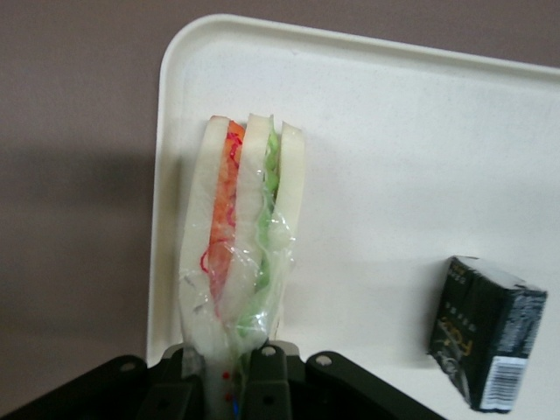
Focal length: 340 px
Between the small black box at (486, 331) and the wrapped sandwich at (241, 237), the greater distance from the camera belongs to the small black box.
Between pixel (213, 331) and pixel (379, 107), the greater distance from the camera belongs to pixel (379, 107).
Between pixel (223, 260) and pixel (71, 290), the greater distance from the camera belongs to pixel (71, 290).
The camera is separated from pixel (407, 185) by 22 cm.
